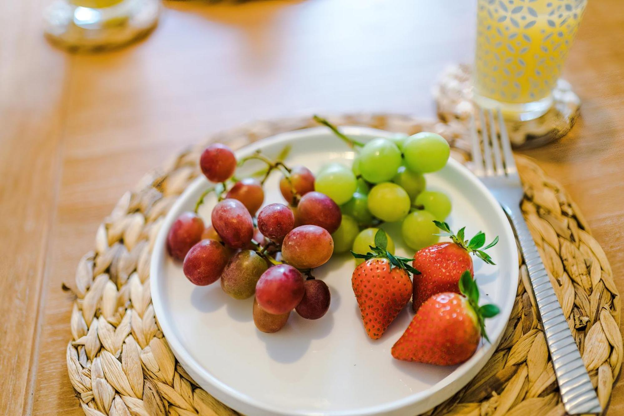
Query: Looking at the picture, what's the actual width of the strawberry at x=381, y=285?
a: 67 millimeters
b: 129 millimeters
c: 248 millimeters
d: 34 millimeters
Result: d
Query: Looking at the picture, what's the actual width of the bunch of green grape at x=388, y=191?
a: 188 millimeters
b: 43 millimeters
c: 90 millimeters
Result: c
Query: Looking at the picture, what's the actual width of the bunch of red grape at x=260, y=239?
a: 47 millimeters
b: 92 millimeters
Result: b
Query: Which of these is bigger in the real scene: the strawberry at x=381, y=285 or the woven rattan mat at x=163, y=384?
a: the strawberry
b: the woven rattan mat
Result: b
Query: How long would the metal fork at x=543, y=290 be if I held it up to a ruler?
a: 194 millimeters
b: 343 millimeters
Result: a
